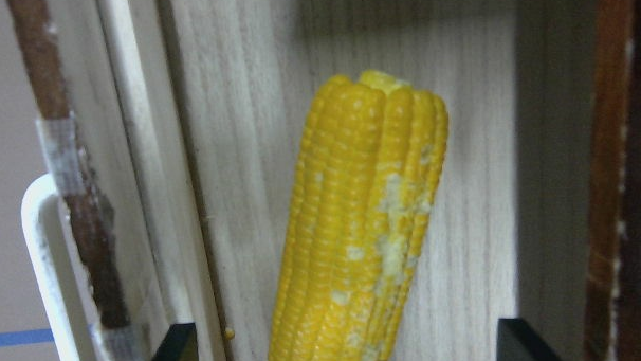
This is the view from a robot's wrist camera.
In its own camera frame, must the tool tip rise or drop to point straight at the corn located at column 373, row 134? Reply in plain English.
Should be up.

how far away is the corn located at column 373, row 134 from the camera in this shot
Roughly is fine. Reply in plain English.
6 inches from the camera.

